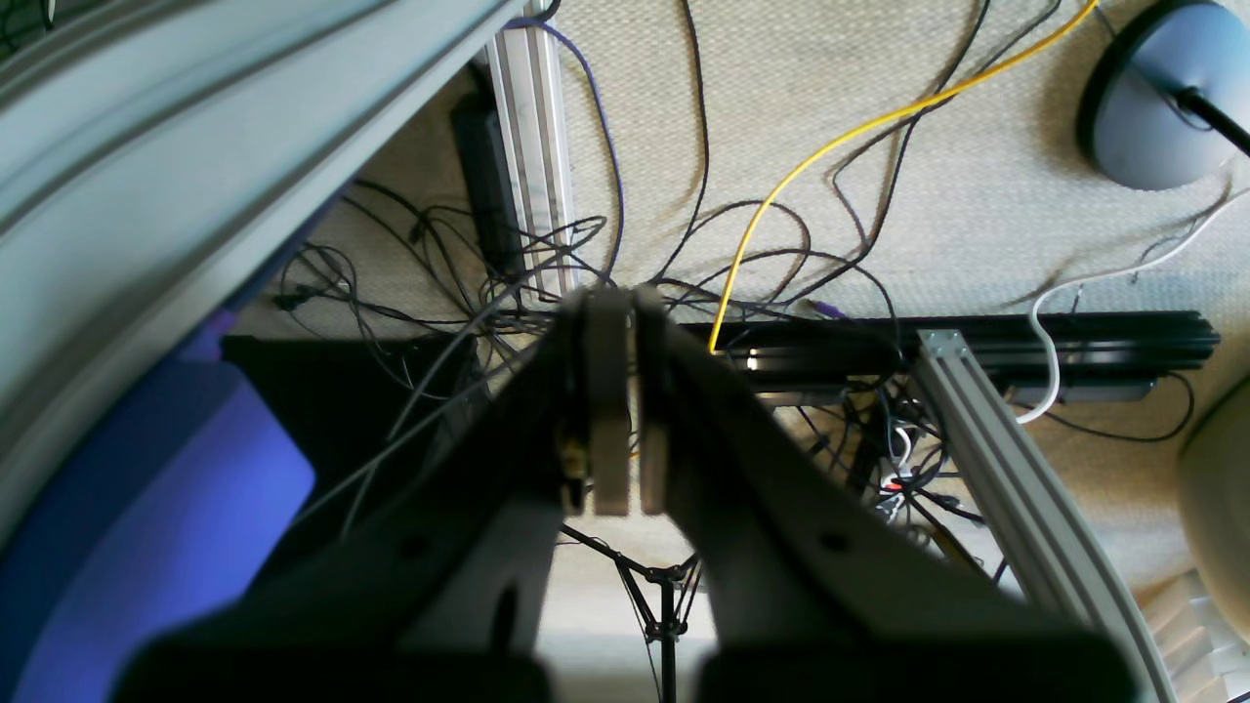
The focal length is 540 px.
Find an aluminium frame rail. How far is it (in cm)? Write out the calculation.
Position in the image: (1015, 487)
Edge pixels: (999, 546), (1073, 500)
Apparent size = √((1073 − 999)² + (546 − 500)²) = 87 px
Real size ≈ 8.4 cm
Depth = focal length × real size / apparent size = 540 × 8.4 / 87 = 52.1 cm
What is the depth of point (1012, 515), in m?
0.540
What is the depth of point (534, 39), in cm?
51.0
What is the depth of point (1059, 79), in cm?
54.0
